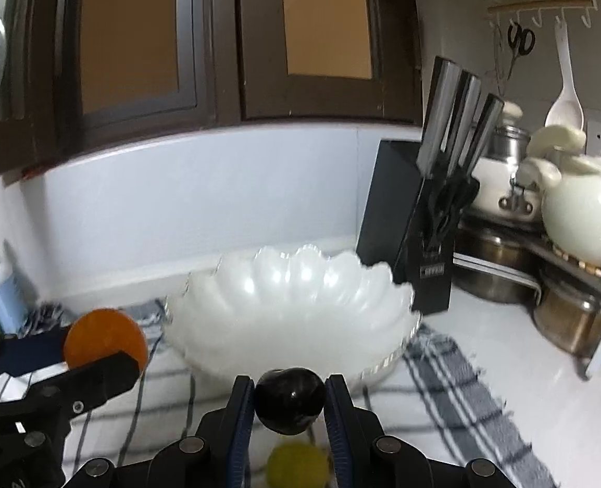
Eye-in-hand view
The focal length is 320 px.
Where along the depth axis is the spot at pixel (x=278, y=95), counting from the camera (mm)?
512 mm.
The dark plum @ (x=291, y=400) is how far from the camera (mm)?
103 mm.
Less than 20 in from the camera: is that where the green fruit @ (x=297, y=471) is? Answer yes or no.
Yes.
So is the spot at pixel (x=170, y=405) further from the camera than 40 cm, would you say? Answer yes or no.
No.
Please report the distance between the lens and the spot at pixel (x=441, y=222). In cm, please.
37.3 cm.
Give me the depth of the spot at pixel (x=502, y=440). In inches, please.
8.3 in.
